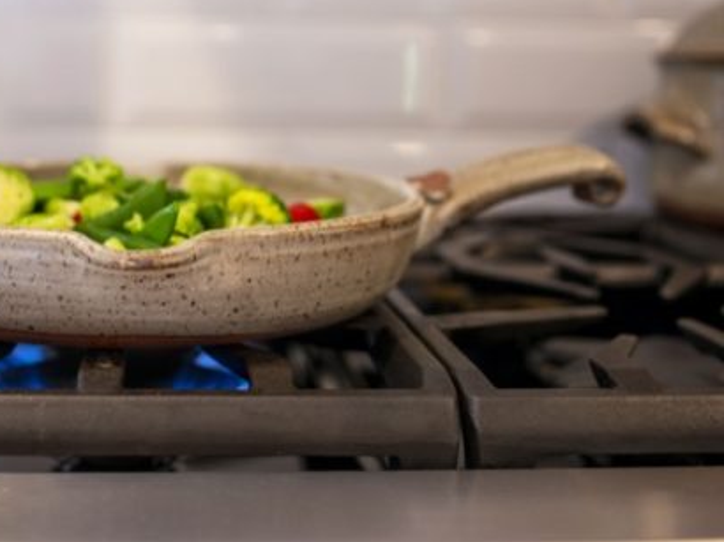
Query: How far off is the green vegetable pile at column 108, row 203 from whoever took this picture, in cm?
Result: 72.9 cm, roughly.
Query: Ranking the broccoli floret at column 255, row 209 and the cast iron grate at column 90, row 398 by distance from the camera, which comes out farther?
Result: The broccoli floret sits farther back.
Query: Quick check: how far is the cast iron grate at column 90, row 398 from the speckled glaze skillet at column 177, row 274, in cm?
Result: Roughly 6.0 cm.
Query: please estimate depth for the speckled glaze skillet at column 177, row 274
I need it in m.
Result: The camera is 0.614 m from the speckled glaze skillet at column 177, row 274.
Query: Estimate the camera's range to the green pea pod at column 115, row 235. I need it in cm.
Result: Roughly 65.9 cm.
